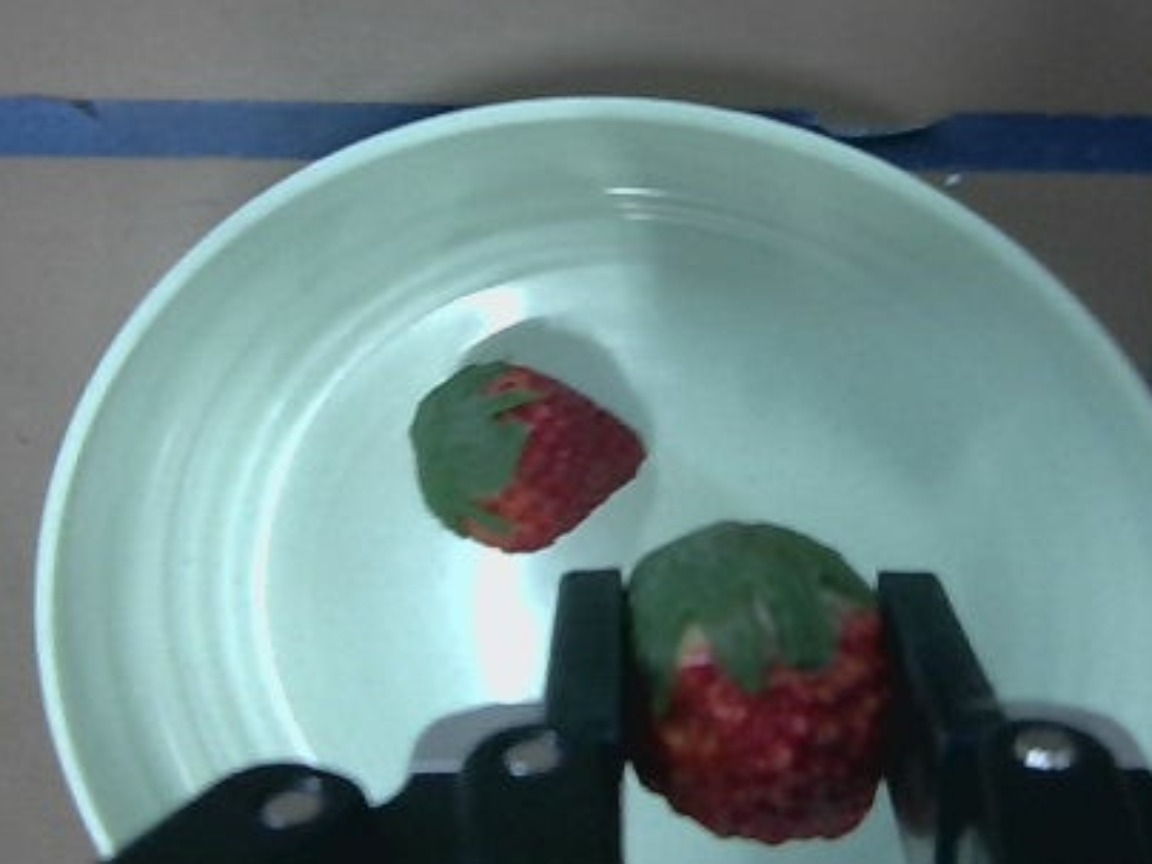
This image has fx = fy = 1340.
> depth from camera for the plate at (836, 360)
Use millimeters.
221 millimeters.
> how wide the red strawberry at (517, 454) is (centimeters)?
3.0 centimeters.
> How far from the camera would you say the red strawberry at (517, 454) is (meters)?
0.204 meters.
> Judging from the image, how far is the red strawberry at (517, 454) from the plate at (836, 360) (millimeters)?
56 millimeters.
